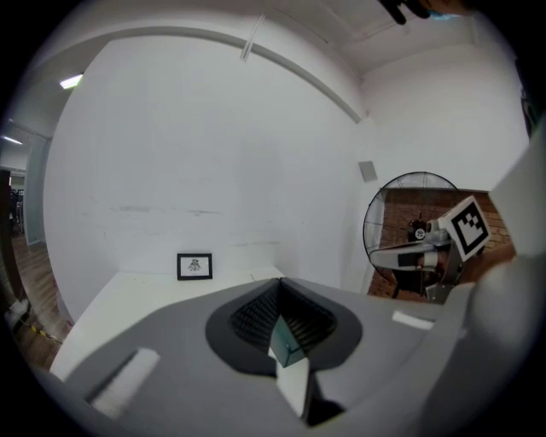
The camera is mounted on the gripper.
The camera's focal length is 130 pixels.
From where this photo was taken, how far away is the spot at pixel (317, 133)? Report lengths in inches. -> 30.6 in.
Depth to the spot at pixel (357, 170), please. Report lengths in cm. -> Around 107.5 cm.
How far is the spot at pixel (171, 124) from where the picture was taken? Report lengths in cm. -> It's roughly 38.0 cm from the lens.
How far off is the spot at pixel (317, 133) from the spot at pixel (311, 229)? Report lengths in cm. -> Roughly 66.5 cm in a straight line.
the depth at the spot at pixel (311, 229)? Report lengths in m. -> The spot at pixel (311, 229) sits about 0.818 m away.
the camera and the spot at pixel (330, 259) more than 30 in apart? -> yep
